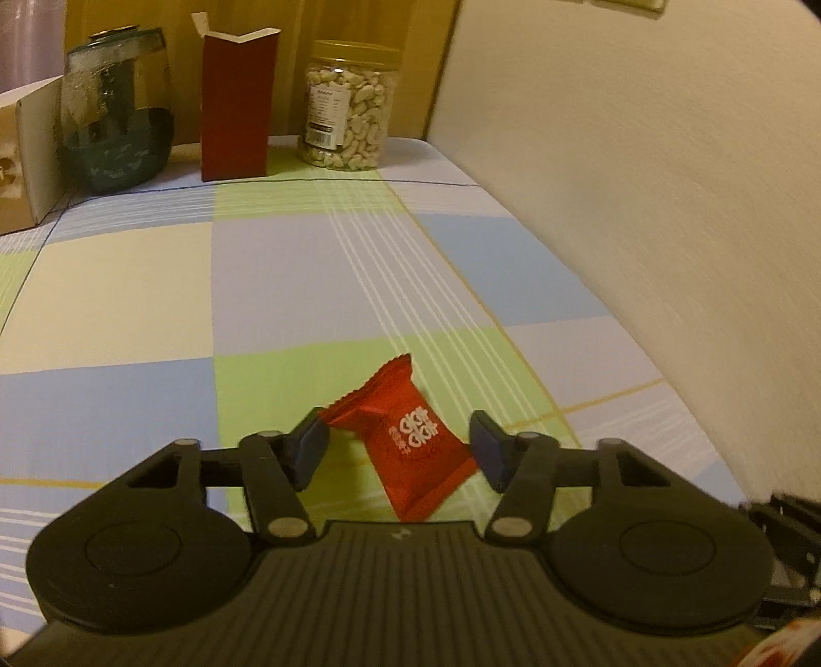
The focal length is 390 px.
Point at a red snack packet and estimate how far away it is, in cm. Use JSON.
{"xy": [420, 462], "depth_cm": 14.3}
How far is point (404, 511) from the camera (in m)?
0.139
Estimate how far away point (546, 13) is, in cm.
26.9
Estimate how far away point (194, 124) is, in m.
0.373
